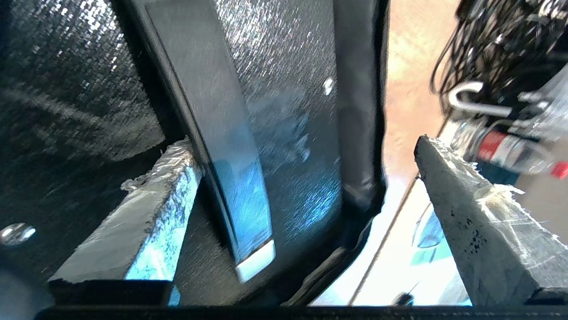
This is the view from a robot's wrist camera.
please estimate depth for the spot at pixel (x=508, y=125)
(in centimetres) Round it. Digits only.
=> 57
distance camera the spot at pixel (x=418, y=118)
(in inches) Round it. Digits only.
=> 22
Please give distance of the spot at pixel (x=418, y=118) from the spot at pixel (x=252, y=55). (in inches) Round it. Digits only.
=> 20
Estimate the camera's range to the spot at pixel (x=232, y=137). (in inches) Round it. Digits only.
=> 5
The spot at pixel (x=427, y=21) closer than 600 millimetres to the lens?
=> yes
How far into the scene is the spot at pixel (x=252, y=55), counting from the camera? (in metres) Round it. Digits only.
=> 0.12
